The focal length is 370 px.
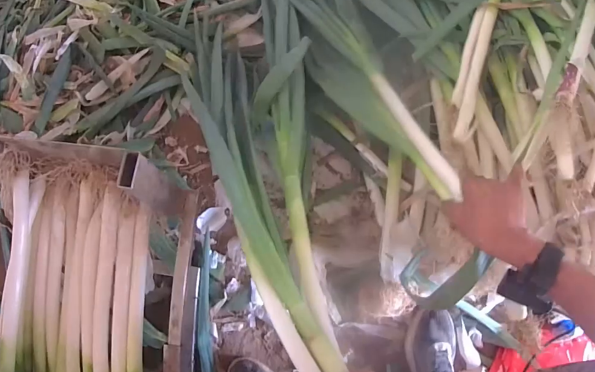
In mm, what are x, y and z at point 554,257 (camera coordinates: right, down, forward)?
(250, 71, 297)

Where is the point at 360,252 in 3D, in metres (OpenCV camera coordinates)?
(0.117, 0.124, 0.680)

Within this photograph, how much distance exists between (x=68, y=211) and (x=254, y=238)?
0.315m

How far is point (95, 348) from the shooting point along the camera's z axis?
1.450 feet

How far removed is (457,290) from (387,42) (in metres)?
0.498

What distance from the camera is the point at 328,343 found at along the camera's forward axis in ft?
1.158

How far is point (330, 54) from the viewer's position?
2.238ft

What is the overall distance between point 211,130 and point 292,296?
27.5cm

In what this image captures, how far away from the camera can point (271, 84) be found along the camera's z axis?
585 mm

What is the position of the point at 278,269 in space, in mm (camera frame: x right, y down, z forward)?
(-23, 91, 404)

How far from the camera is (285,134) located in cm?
54.9

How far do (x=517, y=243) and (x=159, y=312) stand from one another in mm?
622

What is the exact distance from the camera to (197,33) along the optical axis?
0.765 metres

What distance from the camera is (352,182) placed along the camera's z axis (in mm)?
735

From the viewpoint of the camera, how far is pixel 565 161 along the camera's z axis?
40.4cm

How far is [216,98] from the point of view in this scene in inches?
24.86

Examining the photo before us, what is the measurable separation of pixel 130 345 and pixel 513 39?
0.760 meters
